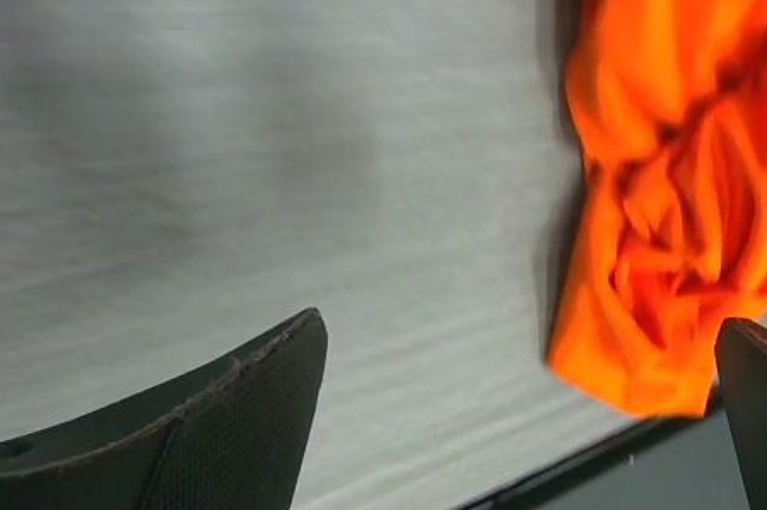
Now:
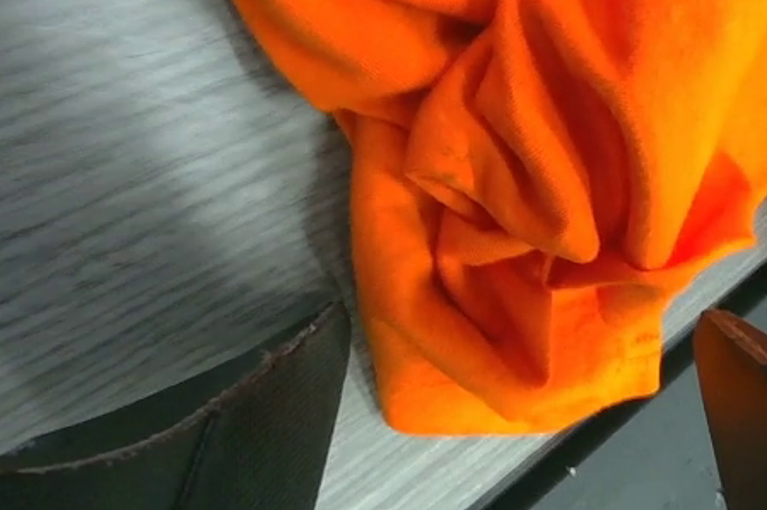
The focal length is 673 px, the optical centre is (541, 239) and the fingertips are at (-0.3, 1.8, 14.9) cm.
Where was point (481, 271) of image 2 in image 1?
[638, 277]
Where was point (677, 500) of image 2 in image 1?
out of view
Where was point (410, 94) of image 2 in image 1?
[634, 164]
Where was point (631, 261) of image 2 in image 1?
[734, 287]
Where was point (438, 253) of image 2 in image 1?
[619, 258]
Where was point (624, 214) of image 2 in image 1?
[737, 258]
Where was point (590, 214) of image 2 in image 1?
[720, 251]
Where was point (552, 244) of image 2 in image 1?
[695, 263]
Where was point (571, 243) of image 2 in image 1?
[706, 264]
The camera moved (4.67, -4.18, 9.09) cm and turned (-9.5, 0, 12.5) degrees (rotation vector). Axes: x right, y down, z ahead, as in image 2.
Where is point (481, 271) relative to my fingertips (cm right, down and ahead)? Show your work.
Same point in image 1: (638, 277)
Lens distortion: small
Corrected for the turn = (638, 277) rotated by (9.5, 0, -12.5) degrees = (632, 144)
Parallax in x = 632 - 481 = 151 px
Pixels from centre = 632 - 541 = 91 px
Depth = (focal length · move right - pixels from centre · move ahead) / parallax = (673 · 4.67 - 91 · 9.09) / 151 = (3142.91 - 827.19) / 151 = 2315.72 / 151 = 15.3 cm
Right of the camera = (x - centre x) · depth / focal length = (481 - 541) · 15.3 / 673 = -1.4 cm
Down from the camera = (y - centre y) · depth / focal length = (271 - 239) · 15.3 / 673 = 0.7 cm
From the fingertips = (right, down, depth) - fingertips = (-1.4, 0.7, 15.3) - (-0.3, 1.8, 14.9) = (-1.1, -1.1, 0.4) cm
Would closing now pinch that exact spot? maybe
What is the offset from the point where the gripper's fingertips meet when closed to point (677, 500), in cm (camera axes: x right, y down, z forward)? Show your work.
Same point in image 1: out of view, so can't triangulate
Depth by eye ≈ 28.5 cm
Right of the camera ≈ 5.8 cm
Down from the camera ≈ 11.2 cm
From the fingertips = (right, down, depth) - fingertips = (5.8, 11.2, 28.5) - (-0.3, 1.8, 14.9) = (6.1, 9.4, 13.6) cm
Would closing now pinch that exact spot? no
